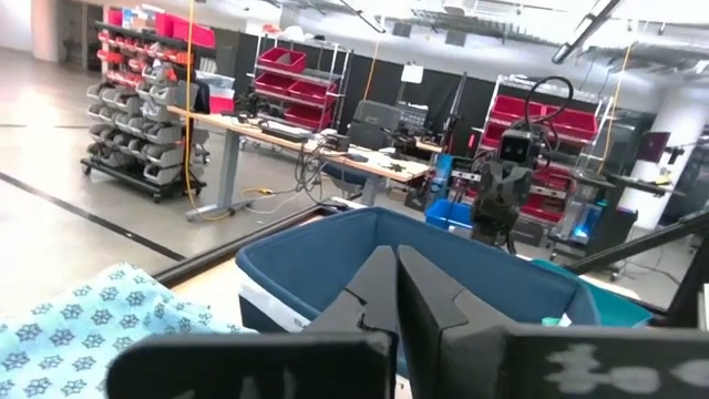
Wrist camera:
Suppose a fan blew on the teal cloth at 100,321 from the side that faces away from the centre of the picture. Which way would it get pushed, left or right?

right

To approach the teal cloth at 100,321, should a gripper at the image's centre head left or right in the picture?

left

